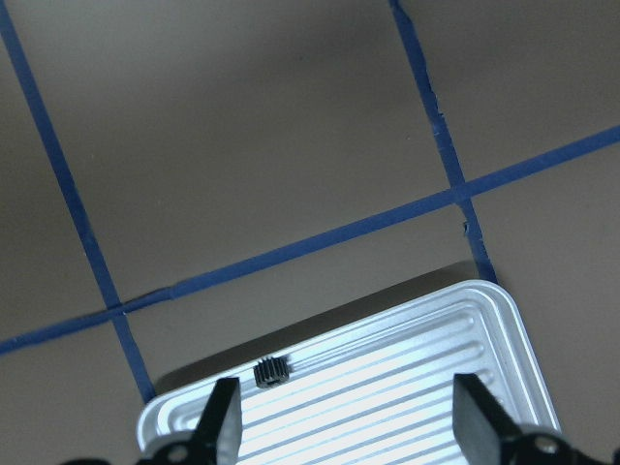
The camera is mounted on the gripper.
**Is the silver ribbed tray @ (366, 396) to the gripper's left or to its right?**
Right

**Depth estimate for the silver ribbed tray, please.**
29.7 centimeters

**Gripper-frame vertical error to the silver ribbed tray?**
Down: 6.6 centimeters

